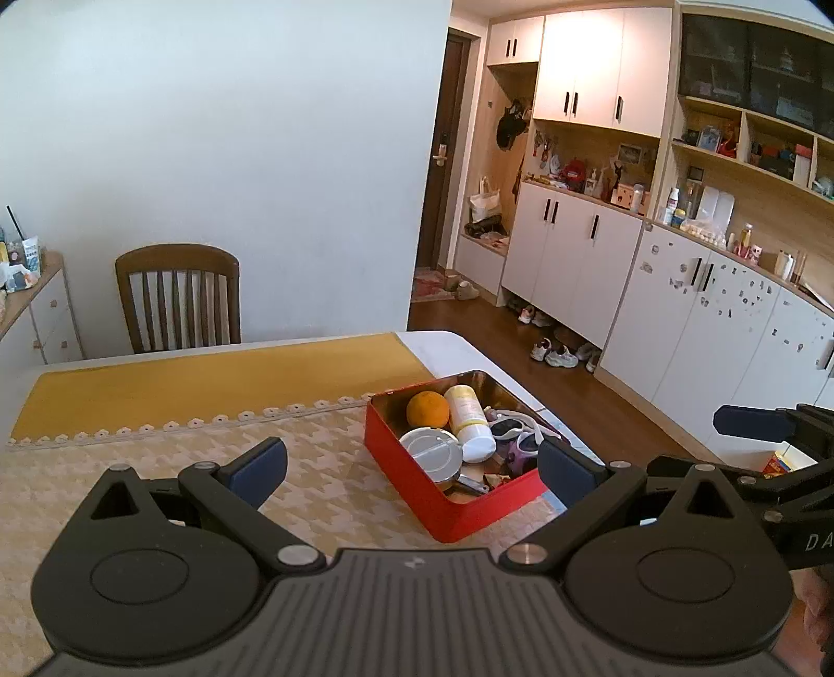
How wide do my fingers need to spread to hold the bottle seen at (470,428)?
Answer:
About 4.3 centimeters.
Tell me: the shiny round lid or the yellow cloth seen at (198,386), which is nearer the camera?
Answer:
The shiny round lid.
